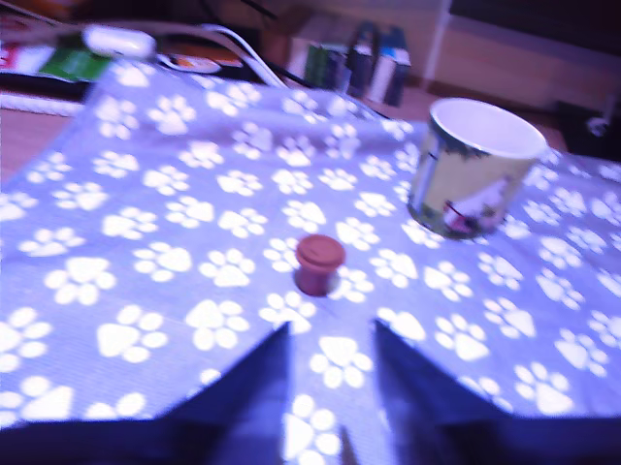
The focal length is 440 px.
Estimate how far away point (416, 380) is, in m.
0.09
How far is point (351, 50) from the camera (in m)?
0.50
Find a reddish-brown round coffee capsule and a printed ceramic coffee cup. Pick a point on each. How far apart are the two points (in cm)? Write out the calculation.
Reddish-brown round coffee capsule: at (320, 254), depth ≈ 25.5 cm
Printed ceramic coffee cup: at (479, 150), depth ≈ 28.8 cm
Difference in the image plane ≈ 12.4 cm
Depth difference = 28.8 - 25.5 = 3.3 cm
Straight-line distance = √(difference in the image plane² + depth difference²) = √(12.4² + 3.3²) = 12.8 cm
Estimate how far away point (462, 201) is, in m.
0.32
